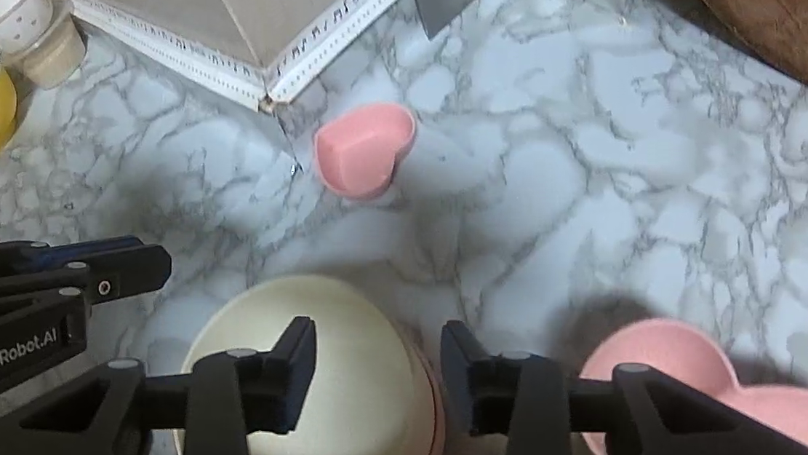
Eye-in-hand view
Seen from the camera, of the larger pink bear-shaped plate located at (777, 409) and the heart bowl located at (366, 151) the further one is the heart bowl.
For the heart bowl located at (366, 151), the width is 6.3 centimetres.
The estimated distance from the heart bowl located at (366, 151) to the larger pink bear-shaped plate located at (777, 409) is 30.4 centimetres.
